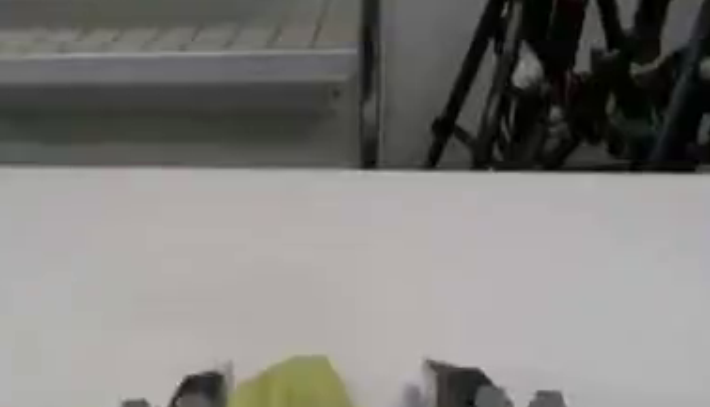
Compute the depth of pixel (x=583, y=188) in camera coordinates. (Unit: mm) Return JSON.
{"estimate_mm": 361}
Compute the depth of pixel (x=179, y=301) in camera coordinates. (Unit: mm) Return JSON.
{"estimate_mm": 271}
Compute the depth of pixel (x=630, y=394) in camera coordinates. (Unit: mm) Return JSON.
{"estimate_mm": 225}
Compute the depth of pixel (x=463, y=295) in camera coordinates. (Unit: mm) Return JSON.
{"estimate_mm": 276}
